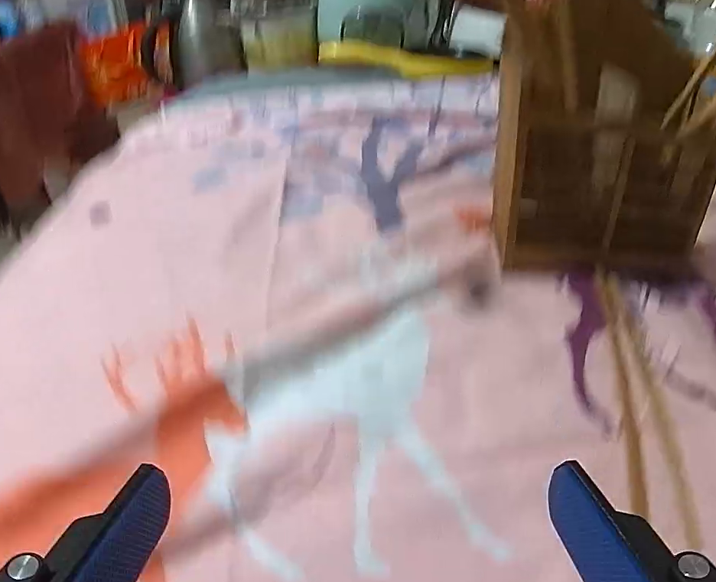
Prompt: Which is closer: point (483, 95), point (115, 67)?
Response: point (483, 95)

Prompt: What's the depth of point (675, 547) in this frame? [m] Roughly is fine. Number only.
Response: 0.15

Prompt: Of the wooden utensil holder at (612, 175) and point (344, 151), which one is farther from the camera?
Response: point (344, 151)

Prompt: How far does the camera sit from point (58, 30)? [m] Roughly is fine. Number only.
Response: 1.45

